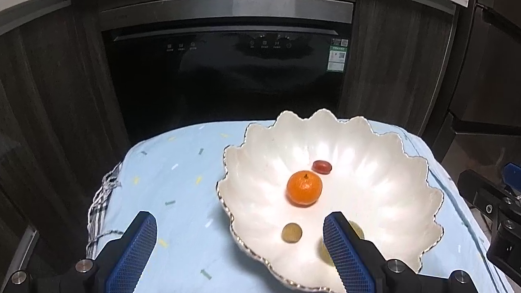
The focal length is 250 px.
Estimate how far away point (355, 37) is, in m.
0.505
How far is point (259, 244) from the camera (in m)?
0.262
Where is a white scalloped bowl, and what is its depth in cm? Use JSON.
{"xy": [379, 186], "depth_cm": 32.9}
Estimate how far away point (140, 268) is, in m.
0.089
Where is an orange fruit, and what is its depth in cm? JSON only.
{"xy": [303, 186], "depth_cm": 30.4}
